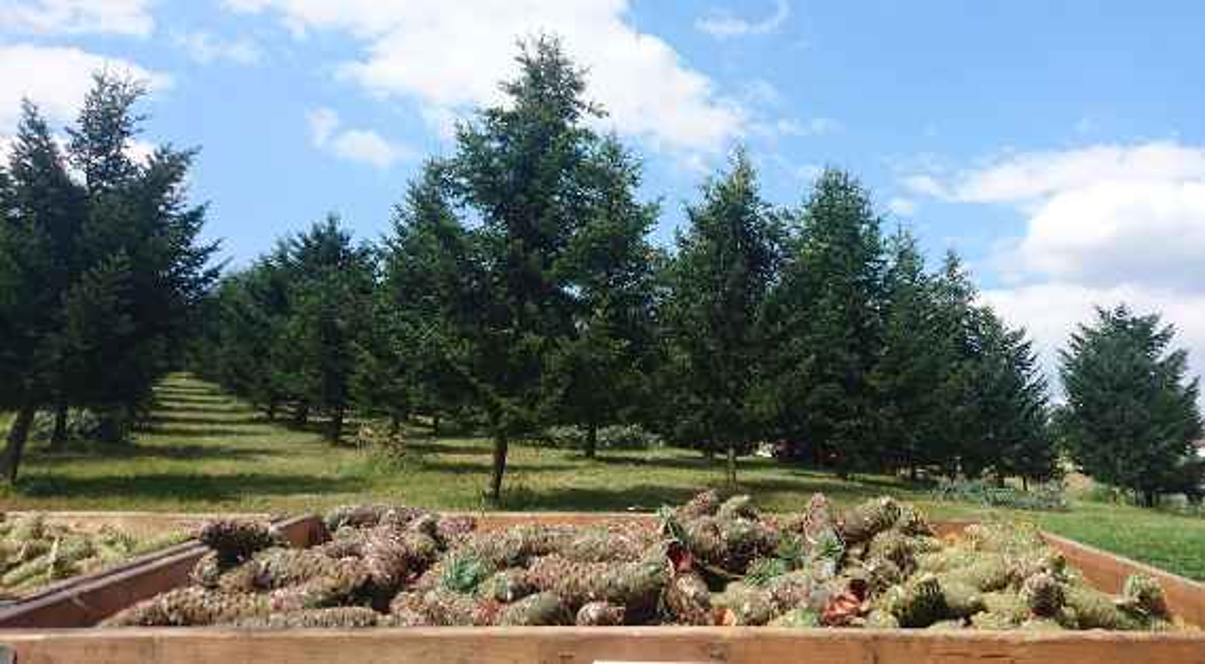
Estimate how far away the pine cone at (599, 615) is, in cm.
358.4
